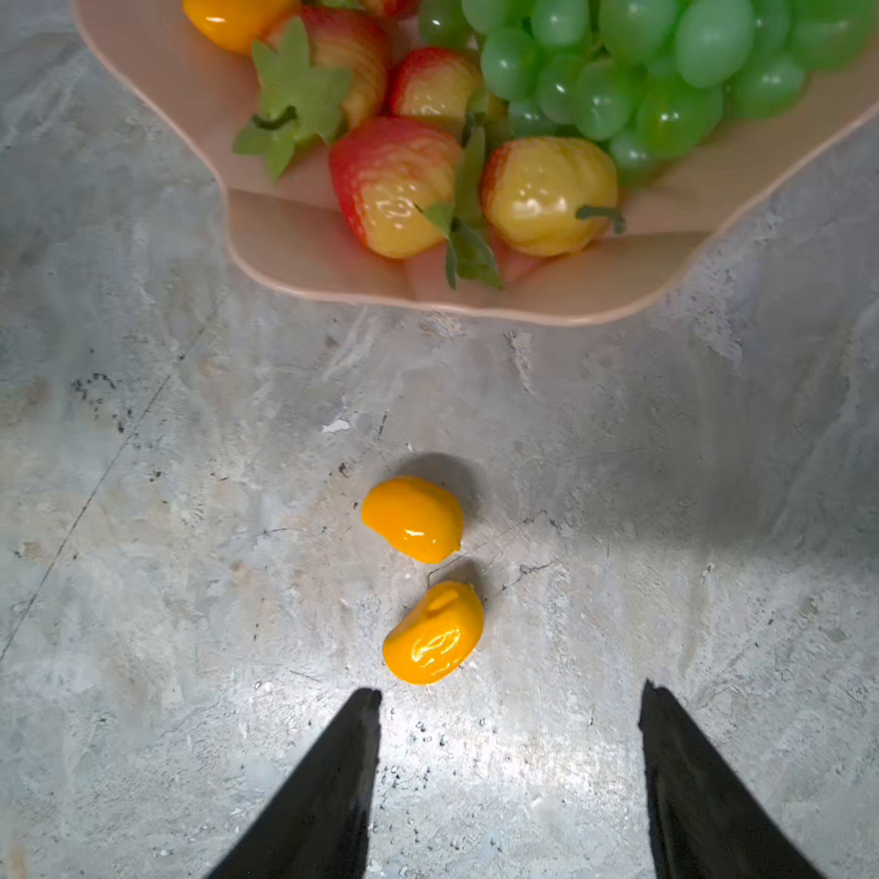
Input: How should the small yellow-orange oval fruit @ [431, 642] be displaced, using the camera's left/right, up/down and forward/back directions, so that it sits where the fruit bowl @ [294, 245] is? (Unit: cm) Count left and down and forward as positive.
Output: 3.8, -12.2, -2.5
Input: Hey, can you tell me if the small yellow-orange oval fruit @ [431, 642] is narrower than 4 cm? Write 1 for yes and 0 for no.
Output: 1
